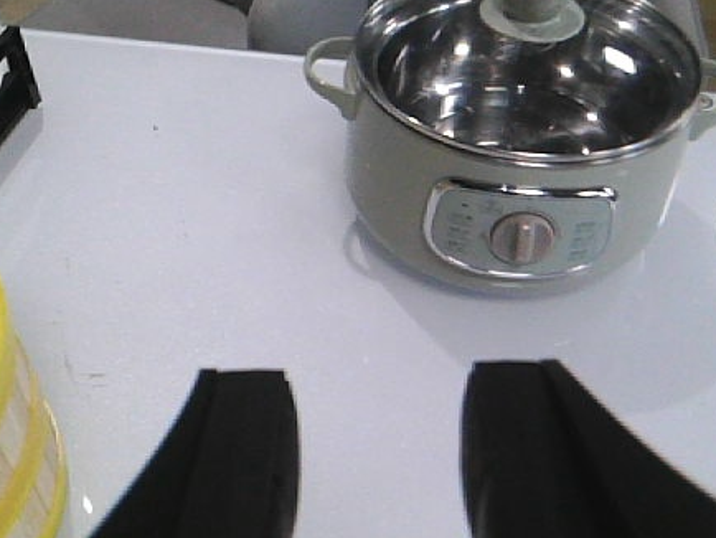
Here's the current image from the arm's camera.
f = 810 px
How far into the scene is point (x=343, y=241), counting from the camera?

24.7 inches.

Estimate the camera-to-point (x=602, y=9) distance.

22.6 inches.

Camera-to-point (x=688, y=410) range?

21.0 inches.

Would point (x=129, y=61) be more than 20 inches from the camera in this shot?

Yes.

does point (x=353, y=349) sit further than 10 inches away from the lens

Yes.

